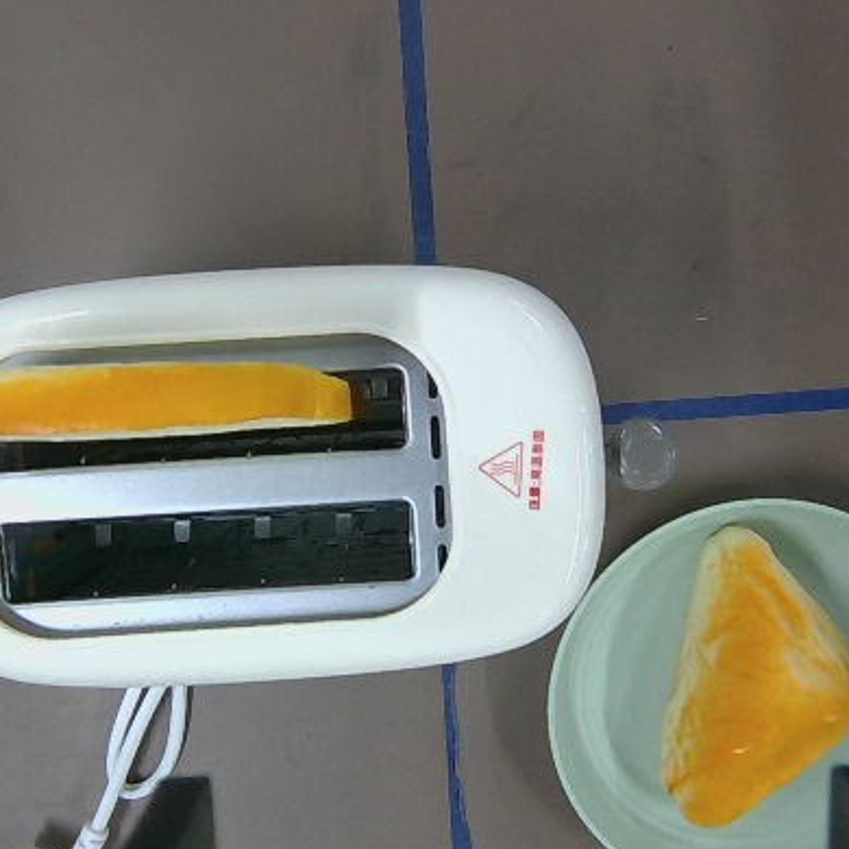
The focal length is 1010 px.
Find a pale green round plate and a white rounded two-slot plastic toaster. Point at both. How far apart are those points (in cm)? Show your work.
Pale green round plate: at (617, 656), depth: about 49.0 cm
White rounded two-slot plastic toaster: at (419, 534), depth: about 31.8 cm
Difference across the image: about 12.0 cm
Depth difference = 49.0 - 31.8 = 17.2 cm
Total distance = sqrt(difference across the image^2 + depth difference^2) = sqrt(12.0^2 + 17.2^2) = 21.0 cm
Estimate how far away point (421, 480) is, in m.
0.317
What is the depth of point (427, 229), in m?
0.465
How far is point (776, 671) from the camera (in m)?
0.447
